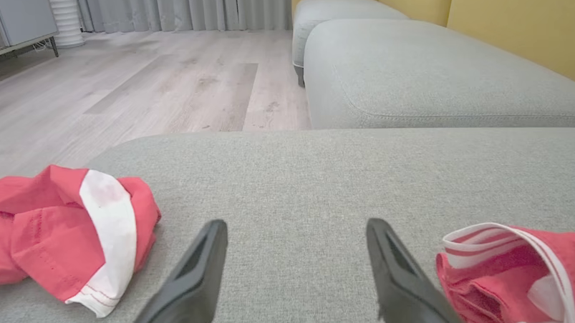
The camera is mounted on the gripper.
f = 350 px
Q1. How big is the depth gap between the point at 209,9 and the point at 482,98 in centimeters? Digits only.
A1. 296.0

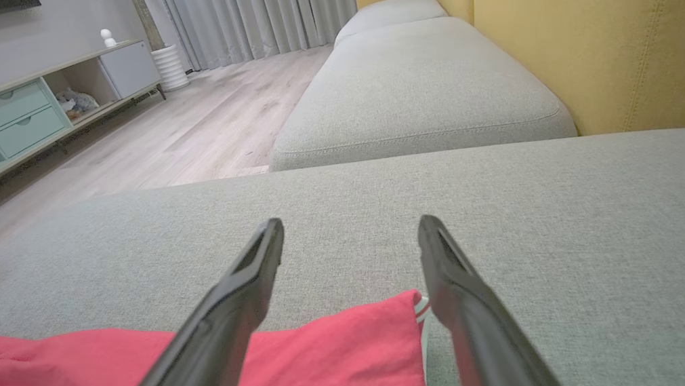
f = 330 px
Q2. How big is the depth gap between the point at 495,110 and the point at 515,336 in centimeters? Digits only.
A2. 50.9

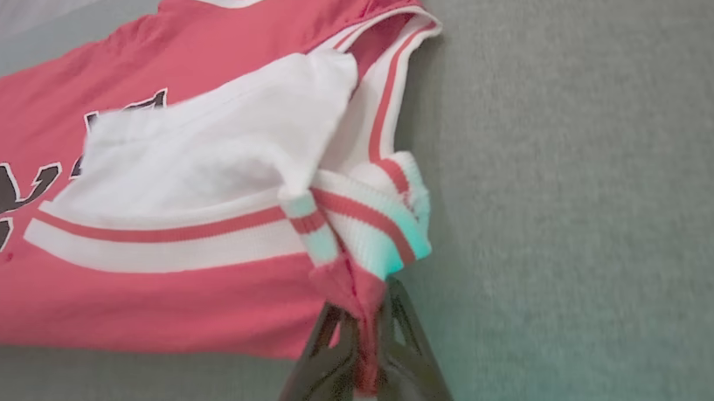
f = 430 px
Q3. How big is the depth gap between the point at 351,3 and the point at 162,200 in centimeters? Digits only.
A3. 7.0

